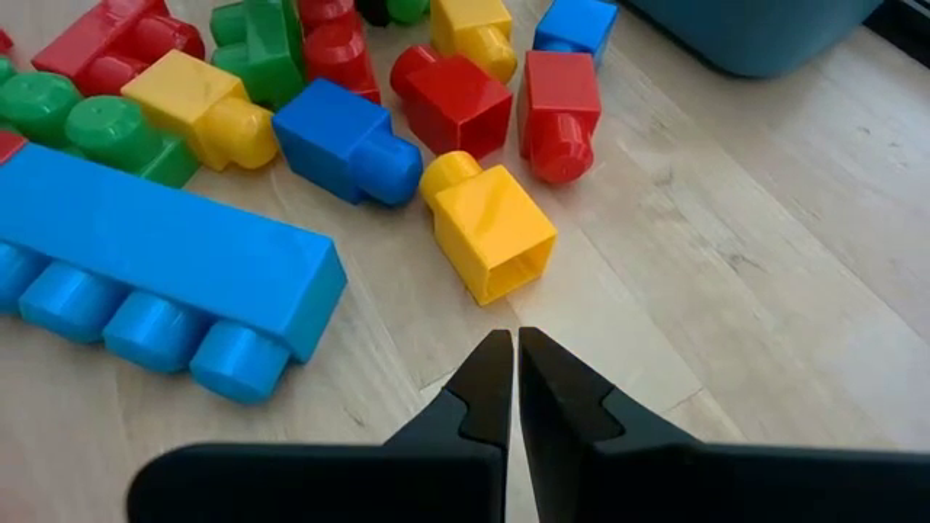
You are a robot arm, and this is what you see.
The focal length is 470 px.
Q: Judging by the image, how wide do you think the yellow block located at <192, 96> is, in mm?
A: 33 mm
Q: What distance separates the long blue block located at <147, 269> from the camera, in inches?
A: 6.0 in
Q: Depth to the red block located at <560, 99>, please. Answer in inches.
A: 8.0 in
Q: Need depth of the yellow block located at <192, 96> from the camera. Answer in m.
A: 0.193 m
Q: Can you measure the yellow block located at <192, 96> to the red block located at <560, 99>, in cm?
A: 15.4 cm
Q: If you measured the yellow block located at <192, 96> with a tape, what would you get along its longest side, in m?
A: 0.062 m
